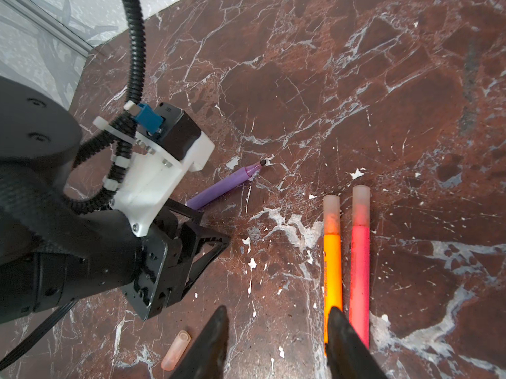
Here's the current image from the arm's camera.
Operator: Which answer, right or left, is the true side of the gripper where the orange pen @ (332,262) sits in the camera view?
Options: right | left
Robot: right
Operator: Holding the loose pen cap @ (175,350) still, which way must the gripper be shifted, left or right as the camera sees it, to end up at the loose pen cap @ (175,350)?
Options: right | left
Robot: left
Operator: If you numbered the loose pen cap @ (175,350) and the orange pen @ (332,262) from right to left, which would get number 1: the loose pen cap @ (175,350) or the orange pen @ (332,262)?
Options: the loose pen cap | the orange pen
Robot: the orange pen
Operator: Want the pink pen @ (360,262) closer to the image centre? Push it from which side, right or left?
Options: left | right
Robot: right
